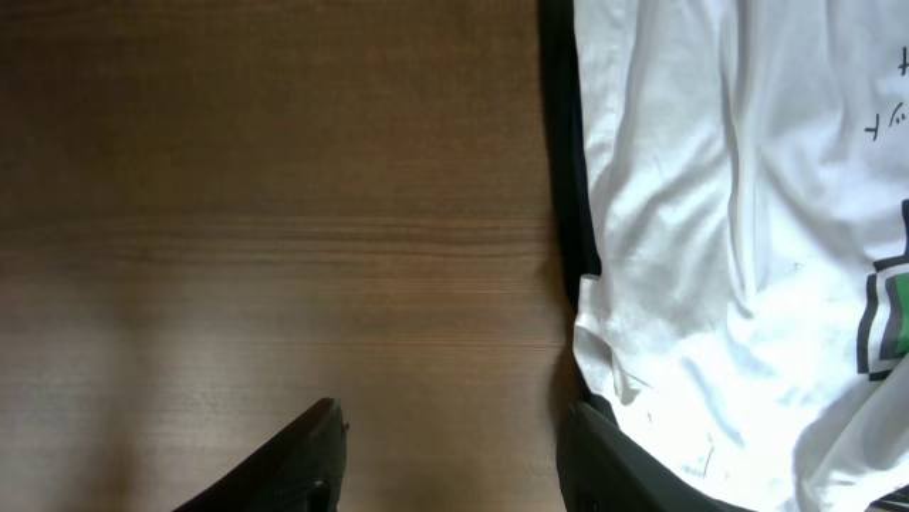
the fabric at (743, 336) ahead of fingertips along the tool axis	17.2cm
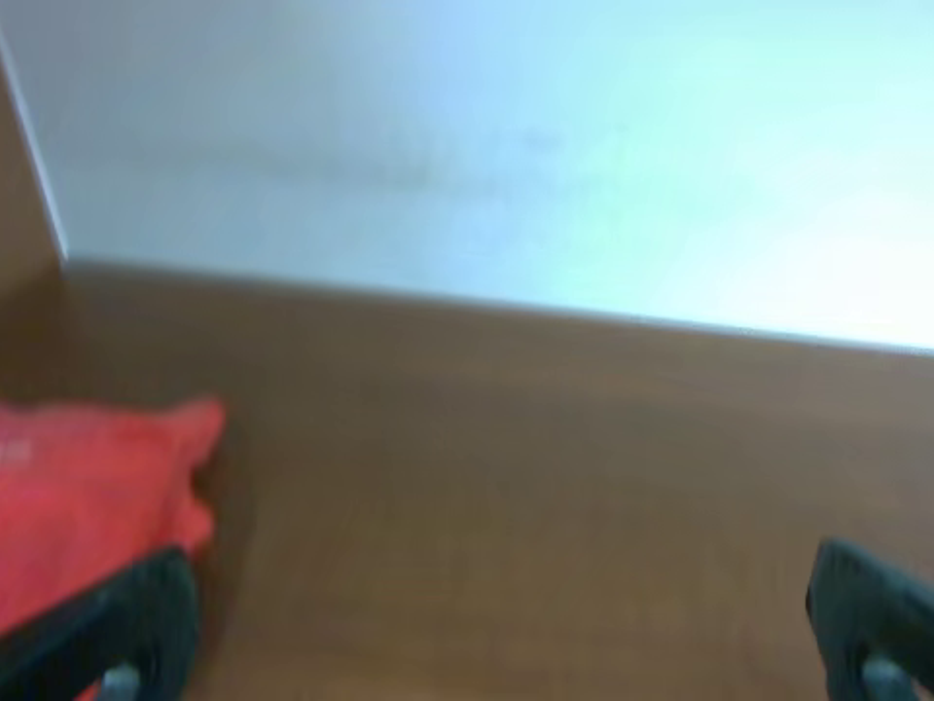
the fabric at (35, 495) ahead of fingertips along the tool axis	17.7cm
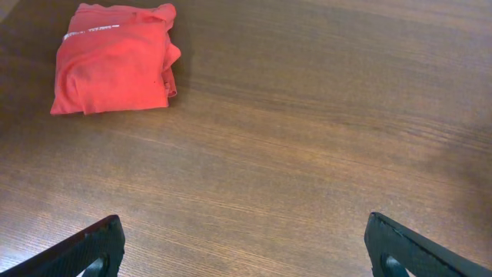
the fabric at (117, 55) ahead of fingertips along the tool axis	32.3cm
